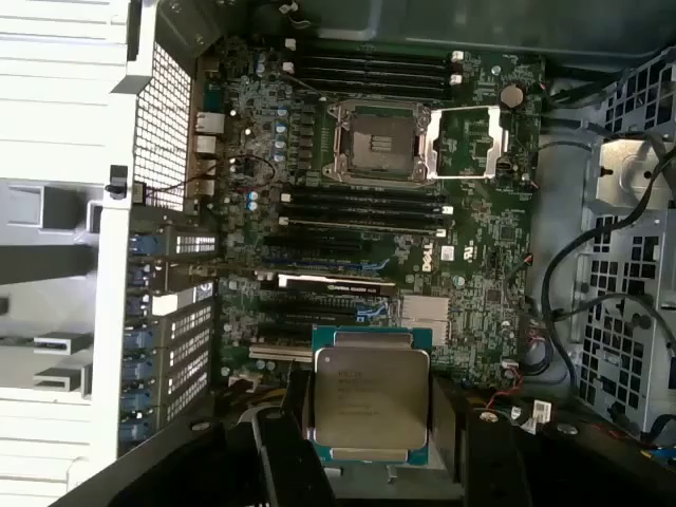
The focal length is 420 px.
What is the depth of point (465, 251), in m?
0.386
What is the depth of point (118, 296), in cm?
23.7
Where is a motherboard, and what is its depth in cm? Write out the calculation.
Pixel: (374, 187)
Edges: (210, 210), (529, 215)
Apparent size = √((529 - 210)² + (215 - 210)²) = 319 px
True size ≈ 29.4 cm
Depth = focal length · true size / apparent size = 420 · 29.4 / 319 = 38.7 cm
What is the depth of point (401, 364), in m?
0.156
